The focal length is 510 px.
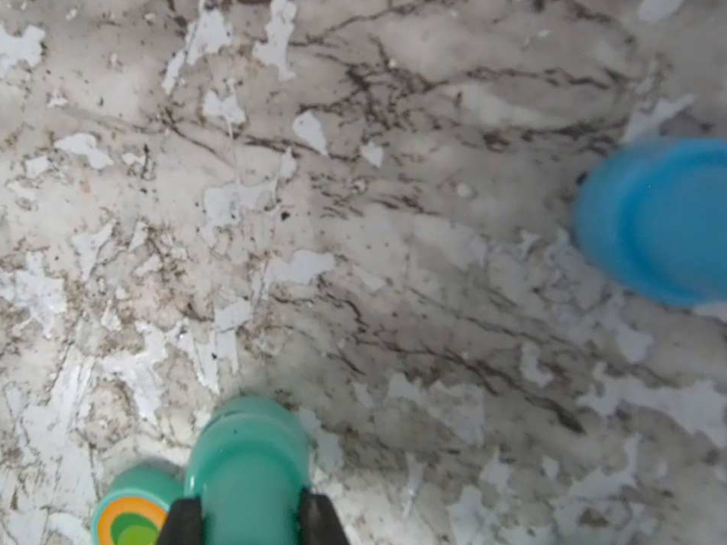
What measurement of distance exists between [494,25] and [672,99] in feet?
0.112

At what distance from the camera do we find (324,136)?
10.8 cm

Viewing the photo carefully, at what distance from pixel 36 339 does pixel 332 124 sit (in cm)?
8.9

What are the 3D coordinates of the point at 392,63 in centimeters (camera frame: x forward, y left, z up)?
(10.6, -0.5, 4.0)

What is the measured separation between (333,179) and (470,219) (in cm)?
2.9

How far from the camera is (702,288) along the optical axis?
0.089 metres

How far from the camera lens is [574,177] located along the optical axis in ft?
0.366

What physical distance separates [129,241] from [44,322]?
0.103ft

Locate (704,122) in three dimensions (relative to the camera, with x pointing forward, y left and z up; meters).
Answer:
(0.110, -0.060, 0.026)

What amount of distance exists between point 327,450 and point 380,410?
0.051 ft

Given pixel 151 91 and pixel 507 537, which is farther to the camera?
pixel 507 537

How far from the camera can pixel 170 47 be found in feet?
0.337

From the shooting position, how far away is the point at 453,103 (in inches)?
4.24

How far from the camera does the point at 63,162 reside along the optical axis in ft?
0.350

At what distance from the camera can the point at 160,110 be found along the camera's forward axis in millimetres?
105

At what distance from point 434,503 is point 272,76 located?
0.313 feet

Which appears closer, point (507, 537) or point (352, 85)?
point (352, 85)

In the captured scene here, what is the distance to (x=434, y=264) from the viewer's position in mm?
114

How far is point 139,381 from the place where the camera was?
118 mm

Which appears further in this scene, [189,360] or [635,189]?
[189,360]

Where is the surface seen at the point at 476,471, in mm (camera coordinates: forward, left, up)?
(123, -23, -40)
